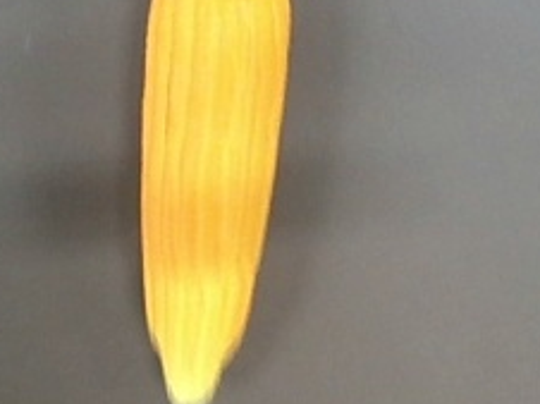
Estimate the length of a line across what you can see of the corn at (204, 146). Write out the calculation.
Real size ≈ 5.2 cm
Edge pixels: (140, 143), (281, 151)
Size in pixels = sqrt((281 - 140)^2 + (151 - 143)^2) = 141 px
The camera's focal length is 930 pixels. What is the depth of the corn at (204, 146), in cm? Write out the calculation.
Distance = focal length * real size / size in pixels = 930 * 5.2 / 141 = 34.3 cm
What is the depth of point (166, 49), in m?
0.323
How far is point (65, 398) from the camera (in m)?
0.407
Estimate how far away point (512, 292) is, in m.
0.382
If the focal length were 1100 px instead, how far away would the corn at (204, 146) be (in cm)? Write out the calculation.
Distance = focal length * real size / size in pixels = 1100 * 5.2 / 141 = 40.6 cm
